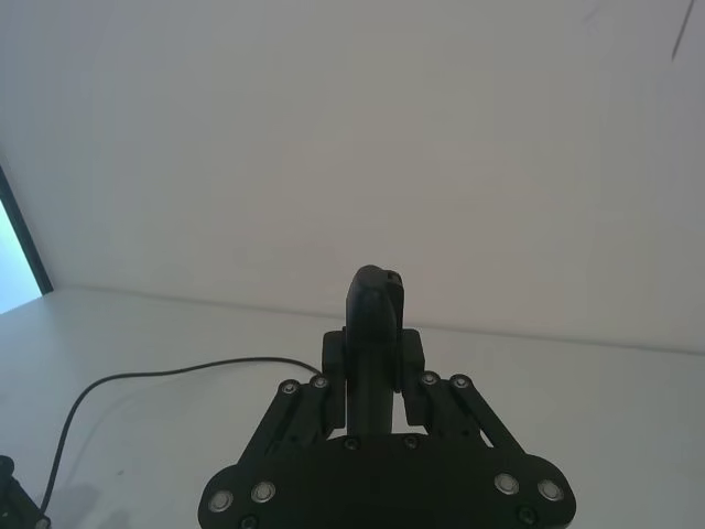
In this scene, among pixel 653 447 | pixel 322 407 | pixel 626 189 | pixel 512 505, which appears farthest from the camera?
pixel 626 189

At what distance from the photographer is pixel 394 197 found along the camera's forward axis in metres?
0.55

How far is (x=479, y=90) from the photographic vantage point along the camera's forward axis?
18.28 inches

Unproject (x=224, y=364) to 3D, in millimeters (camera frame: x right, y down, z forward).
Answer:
(-164, 125, 543)

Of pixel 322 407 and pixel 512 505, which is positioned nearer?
pixel 512 505

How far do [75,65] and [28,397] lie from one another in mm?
458

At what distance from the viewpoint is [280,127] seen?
559mm

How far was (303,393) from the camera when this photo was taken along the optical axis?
144 mm

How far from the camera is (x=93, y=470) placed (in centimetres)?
40.6

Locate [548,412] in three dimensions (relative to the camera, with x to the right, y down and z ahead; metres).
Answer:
(0.190, 0.146, 0.422)

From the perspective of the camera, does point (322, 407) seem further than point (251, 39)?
No

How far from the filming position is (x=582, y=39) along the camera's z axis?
1.370 feet

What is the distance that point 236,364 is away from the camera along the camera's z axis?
542mm

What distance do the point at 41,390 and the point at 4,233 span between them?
43.3cm

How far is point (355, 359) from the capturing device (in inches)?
6.18

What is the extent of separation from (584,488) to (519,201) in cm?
29.9

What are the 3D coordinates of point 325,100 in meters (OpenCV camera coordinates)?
(-0.035, -0.198, 0.523)

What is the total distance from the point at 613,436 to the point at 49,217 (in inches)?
36.45

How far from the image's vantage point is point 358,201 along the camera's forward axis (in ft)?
1.86

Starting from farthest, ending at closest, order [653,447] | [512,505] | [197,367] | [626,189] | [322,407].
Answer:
1. [197,367]
2. [626,189]
3. [653,447]
4. [322,407]
5. [512,505]

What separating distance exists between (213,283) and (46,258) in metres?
0.39

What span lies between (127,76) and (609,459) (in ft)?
2.38

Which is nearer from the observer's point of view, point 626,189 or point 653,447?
point 653,447
